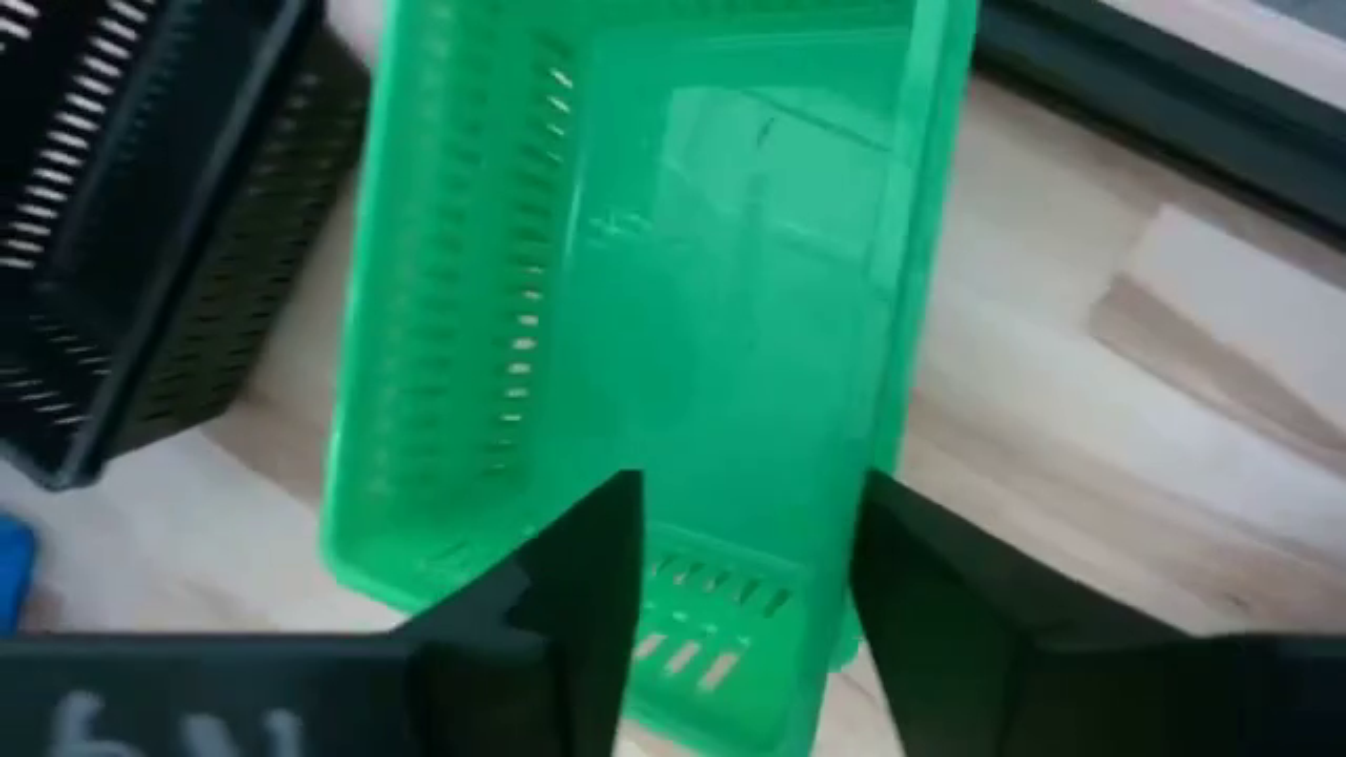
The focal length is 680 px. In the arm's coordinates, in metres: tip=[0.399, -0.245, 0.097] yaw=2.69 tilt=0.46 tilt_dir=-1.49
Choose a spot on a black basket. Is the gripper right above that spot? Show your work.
Black basket: pixel (184, 118)
Where the gripper would land: (788, 462)
Gap right in the picture ≈ -0.222 m
Gap up in the picture ≈ 0.118 m
Picture right, in the arm's axes = (cos(yaw), sin(yaw)) = (cos(2.69), sin(2.69)) = (-0.900, 0.436)
Picture up, in the arm's axes = (-sin(yaw), cos(yaw)) = (-0.436, -0.900)
Move = gap right · picture right + gap up · picture up = -0.222 · (-0.900, 0.436) + 0.118 · (-0.436, -0.900) = (0.148, -0.203) m
New position = tip + move = (0.399, -0.245) + (0.148, -0.203) = (0.547, -0.448) m
Length of the move = √(0.148² + (-0.203)²) = 0.251 m
Lined up (within 0.02 m)? 0.251 ≥ 0.02, so no
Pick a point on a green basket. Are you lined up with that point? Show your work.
Green basket: pixel (653, 198)
Where the gripper would land: (788, 462)
Gap right in the picture ≈ -0.036 m
Gap up in the picture ≈ 0.069 m
Picture right, in the arm's axes = (cos(yaw), sin(yaw)) = (cos(2.69), sin(2.69)) = (-0.900, 0.436)
Picture up, in the arm's axes = (-sin(yaw), cos(yaw)) = (-0.436, -0.900)
Move = gap right · picture right + gap up · picture up = -0.036 · (-0.900, 0.436) + 0.069 · (-0.436, -0.900) = (0.002, -0.078) m
New position = tip + move = (0.399, -0.245) + (0.002, -0.078) = (0.401, -0.323) m
Length of the move = √(0.002² + (-0.078)²) = 0.078 m
Lined up (within 0.02 m)? 0.078 ≥ 0.02, so no
